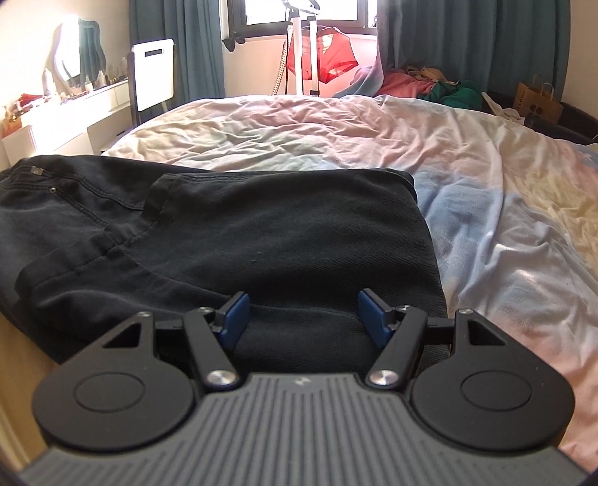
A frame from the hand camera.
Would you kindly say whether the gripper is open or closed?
It is open.
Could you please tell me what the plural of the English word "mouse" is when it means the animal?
The plural of "mouse" is "mice".
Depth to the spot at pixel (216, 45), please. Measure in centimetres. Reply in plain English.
Measured from the camera, the spot at pixel (216, 45) is 147 centimetres away.
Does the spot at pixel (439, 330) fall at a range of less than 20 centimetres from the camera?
Yes.
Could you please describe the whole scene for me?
A black denim garment lies folded on a bed covered with a pastel, multicoloured sheet. Behind the bed are a window, dark blue-green curtains and a pile of clothes, with a white chair and a white vanity table on the left. A dark gripper is visible at the bottom of the view.
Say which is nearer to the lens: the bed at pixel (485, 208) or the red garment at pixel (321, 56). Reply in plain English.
Weighing the bed at pixel (485, 208) against the red garment at pixel (321, 56) for camera distance, the nearer is the bed.
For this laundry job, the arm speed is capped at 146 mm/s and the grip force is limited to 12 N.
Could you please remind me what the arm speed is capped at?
146 mm/s.
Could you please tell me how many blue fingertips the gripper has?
There are two blue fingertips.
